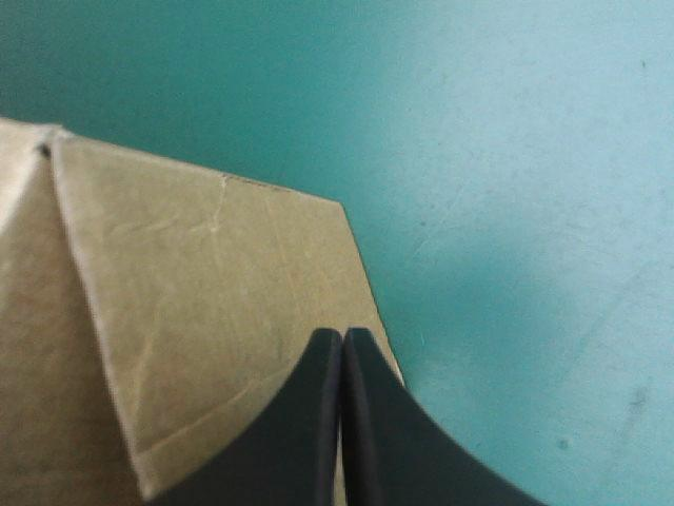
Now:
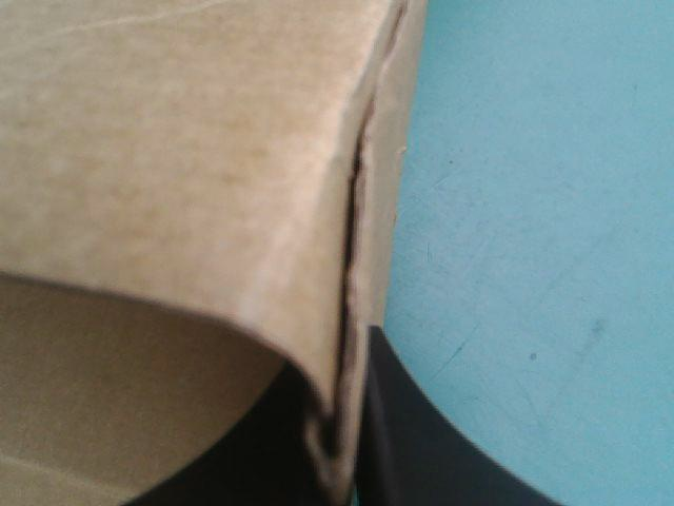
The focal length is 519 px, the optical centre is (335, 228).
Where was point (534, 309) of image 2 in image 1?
[556, 388]
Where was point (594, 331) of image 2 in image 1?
[634, 405]
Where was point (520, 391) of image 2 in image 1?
[554, 485]
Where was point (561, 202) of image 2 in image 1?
[570, 250]
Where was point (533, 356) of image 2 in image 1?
[563, 444]
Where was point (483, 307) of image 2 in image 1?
[495, 393]
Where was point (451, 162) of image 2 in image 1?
[426, 227]
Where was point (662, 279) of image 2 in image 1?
out of view
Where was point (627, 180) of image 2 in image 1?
[652, 204]
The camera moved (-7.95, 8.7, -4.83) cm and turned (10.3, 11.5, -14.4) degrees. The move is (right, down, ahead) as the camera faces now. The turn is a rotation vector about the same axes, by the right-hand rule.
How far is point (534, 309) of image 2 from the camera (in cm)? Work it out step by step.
Match in image 1: (556, 388)
Lens distortion: small
With the camera's turn undone = (556, 388) rotated by (-10.3, -11.5, 14.4) degrees = (396, 524)
Shift in y = 524 - 309 = 215 px
Pixels from centre = 524 - 228 = 296 px
Depth = (focal length · move down - pixels from centre · move ahead) / shift = (519 · 8.7 - 296 · (-4.83)) / 215 = (4515.3 - (-1429.68)) / 215 = 5944.98 / 215 = 27.7 cm
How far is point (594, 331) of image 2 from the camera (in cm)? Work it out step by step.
Match in image 1: (634, 405)
Lens distortion: small
With the camera's turn undone = (634, 405) rotated by (-10.3, -11.5, 14.4) degrees = (466, 555)
Shift in y = 555 - 331 = 224 px
Pixels from centre = 555 - 228 = 327 px
Depth = (focal length · move down - pixels from centre · move ahead) / shift = (519 · 8.7 - 327 · (-4.83)) / 224 = (4515.3 - (-1579.41)) / 224 = 6094.71 / 224 = 27.2 cm
